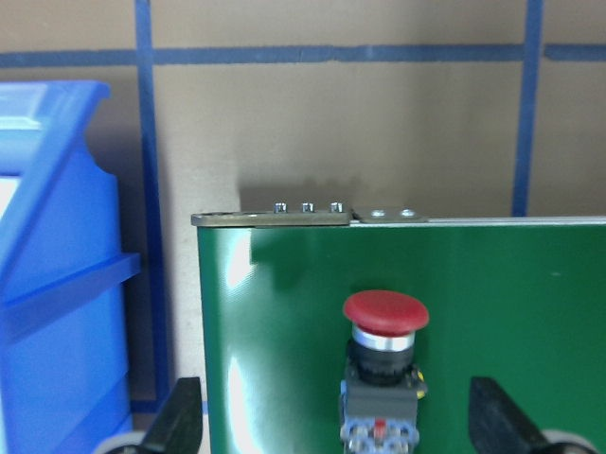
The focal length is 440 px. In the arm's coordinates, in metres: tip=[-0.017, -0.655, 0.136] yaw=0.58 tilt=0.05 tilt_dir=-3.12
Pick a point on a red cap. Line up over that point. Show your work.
Red cap: pixel (382, 312)
Spot straight below the gripper: (336, 328)
Gap right in the picture ≈ 0.022 m
Gap up in the picture ≈ 0.010 m
Picture right, in the arm's axes = (cos(yaw), sin(yaw)) = (cos(0.58), sin(0.58)) = (0.836, 0.548)
Picture up, in the arm's axes = (-sin(yaw), cos(yaw)) = (-0.548, 0.836)
Move = gap right × picture right + gap up × picture up = 0.022 × (0.836, 0.548) + 0.010 × (-0.548, 0.836) = (0.013, 0.020) m
New position = tip + move = (-0.017, -0.655) + (0.013, 0.020) = (-0.004, -0.635) m
Distance to move = √(0.013² + 0.020²) = 0.024 m
Lined up before moving (within 0.02 m)? 0.024 ≥ 0.02, so no
